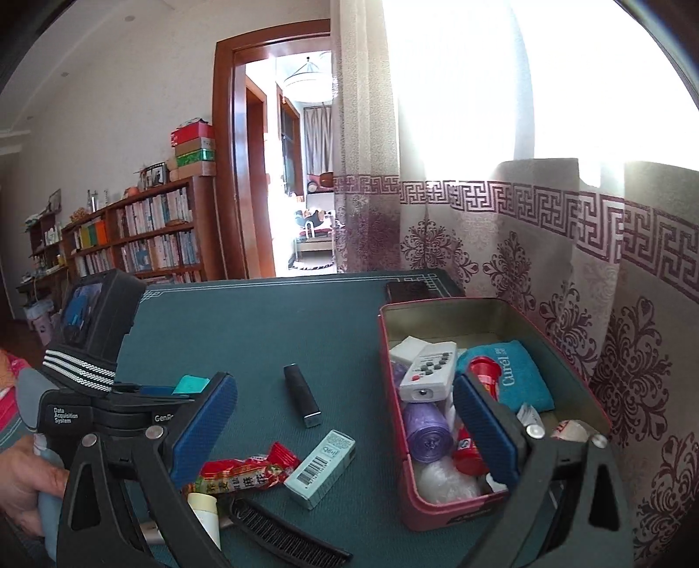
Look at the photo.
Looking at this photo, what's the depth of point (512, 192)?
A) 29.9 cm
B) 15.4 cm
A) 29.9 cm
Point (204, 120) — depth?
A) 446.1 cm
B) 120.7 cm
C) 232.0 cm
B) 120.7 cm
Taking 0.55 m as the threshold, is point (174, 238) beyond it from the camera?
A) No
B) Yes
B) Yes
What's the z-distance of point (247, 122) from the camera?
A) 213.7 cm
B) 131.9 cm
A) 213.7 cm
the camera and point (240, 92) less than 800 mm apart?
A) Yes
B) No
B) No
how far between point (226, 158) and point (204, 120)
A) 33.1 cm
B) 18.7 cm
A) 33.1 cm
